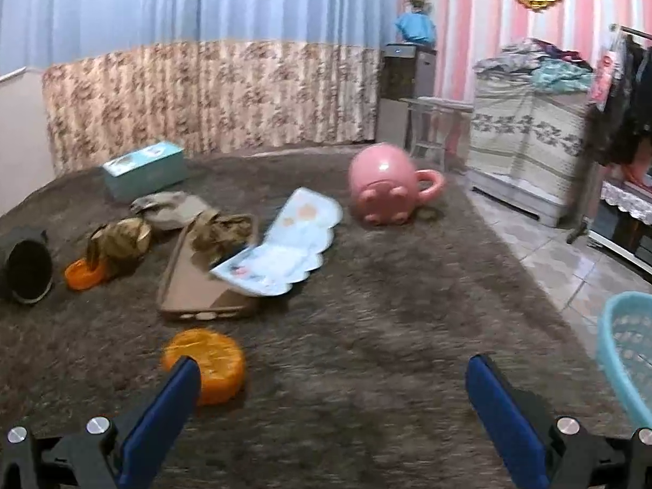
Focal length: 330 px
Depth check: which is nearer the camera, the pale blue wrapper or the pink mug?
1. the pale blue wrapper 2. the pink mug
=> 1.
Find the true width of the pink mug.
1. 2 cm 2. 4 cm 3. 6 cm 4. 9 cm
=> 4.
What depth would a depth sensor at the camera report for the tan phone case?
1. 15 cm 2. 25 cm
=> 2.
